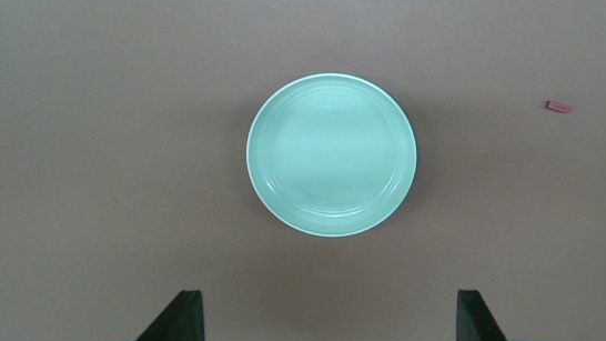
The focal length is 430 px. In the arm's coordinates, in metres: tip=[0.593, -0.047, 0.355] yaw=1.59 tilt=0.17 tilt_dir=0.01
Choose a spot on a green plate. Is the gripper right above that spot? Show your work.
Green plate: pixel (332, 154)
Spot straight below the gripper: (349, 112)
Error right in the image ≈ -0.022 m
Error up in the image ≈ -0.052 m
Image right, in the arm's axes = (cos(yaw), sin(yaw)) = (cos(1.59), sin(1.59)) = (-0.019, 1.000)
Image up, in the arm's axes = (-sin(yaw), cos(yaw)) = (-1.000, -0.019)
Move = error right × image right + error up × image up = -0.022 × (-0.019, 1.000) + (-0.052) × (-1.000, -0.019) = (0.052, -0.021) m
Target = tip + move = (0.593, -0.047) + (0.052, -0.021) = (0.645, -0.068) m
Distance to move = √(0.052² + (-0.021)²) = 0.056 m
Lined up (within 0.02 m)? 0.056 ≥ 0.02, so no
